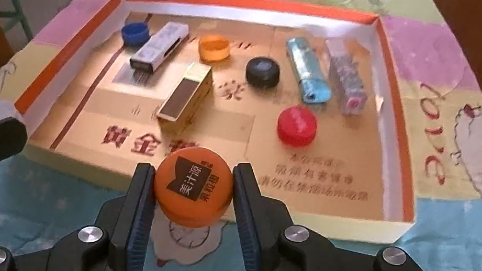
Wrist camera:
* **the black round cap located at x=261, y=69 physical width (centimetres):** 2.9
* **true distance the black label located at x=189, y=175 to the red cap located at x=296, y=123 (centimetres):** 13.0
* **deeper of the black label located at x=189, y=175 and the red cap located at x=296, y=123:** red cap
